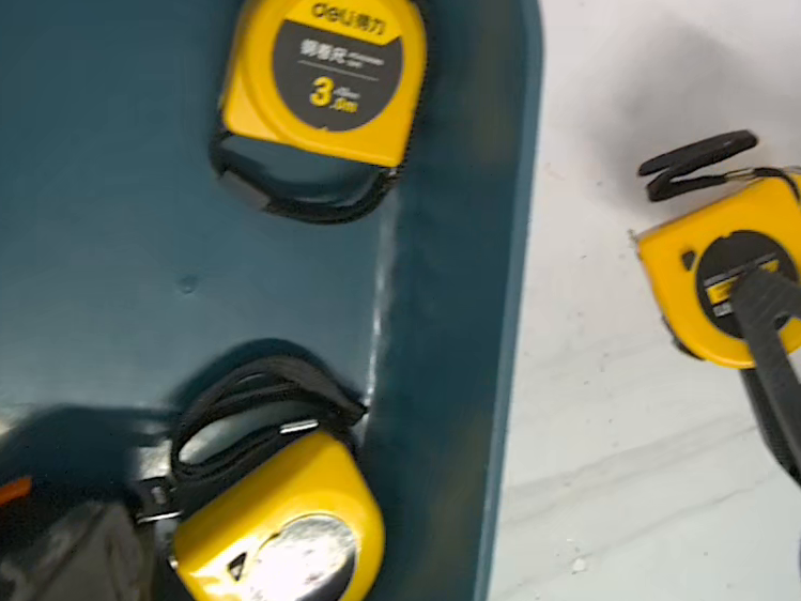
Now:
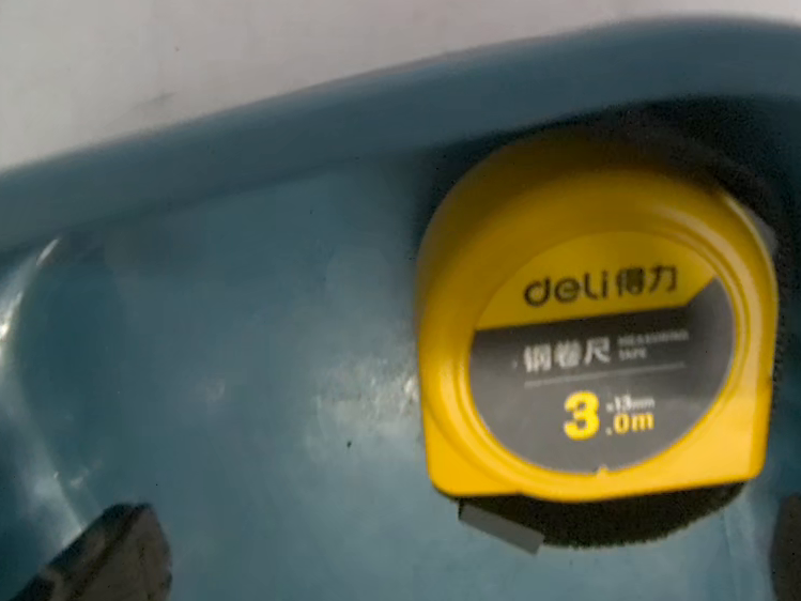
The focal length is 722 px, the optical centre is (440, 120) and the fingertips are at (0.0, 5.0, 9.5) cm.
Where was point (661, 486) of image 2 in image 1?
[348, 154]
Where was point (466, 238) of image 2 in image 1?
out of view
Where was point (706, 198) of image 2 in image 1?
[405, 0]
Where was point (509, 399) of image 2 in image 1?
[289, 67]
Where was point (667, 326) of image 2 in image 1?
[374, 54]
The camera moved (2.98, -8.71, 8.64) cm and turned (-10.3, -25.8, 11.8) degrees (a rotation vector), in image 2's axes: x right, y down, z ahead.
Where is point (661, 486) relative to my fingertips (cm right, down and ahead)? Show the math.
Same point in image 1: (348, 154)
Lens distortion: small
Without the rotation = (348, 154) rotated by (10.3, 25.8, -11.8) degrees = (677, 5)
Shift in y = 5 - 486 = -481 px
Pixels from centre = 5 - 120 = -115 px
Depth = (focal length * move down - pixels from centre * move ahead) / shift = (722 * (-8.71) - (-115) * 8.64) / (-481) = (-6288.62 - (-993.6)) / (-481) = -5295.02 / (-481) = 11.0 cm
Right of the camera ~ 3.4 cm
Down from the camera ~ 5.2 cm
From the fingertips = (right, down, depth) - fingertips = (3.4, 5.2, 11.0) - (0.0, 5.0, 9.5) = (3.4, 0.2, 1.5) cm
Would closing now pinch that exact spot? maybe
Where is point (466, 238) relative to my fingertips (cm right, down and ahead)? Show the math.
Same point in image 1: out of view, so can't triangulate
Estimated depth ~ 9.9 cm
Right of the camera = (x - centre x) * depth / focal length = (466 - 440) * 9.9 / 722 = 0.4 cm
Down from the camera = (y - centre y) * depth / focal length = (238 - 120) * 9.9 / 722 = 1.6 cm
From the fingertips = (right, down, depth) - fingertips = (0.4, 1.6, 9.9) - (0.0, 5.0, 9.5) = (0.4, -3.4, 0.4) cm
Would closing now pinch that exact spot? no
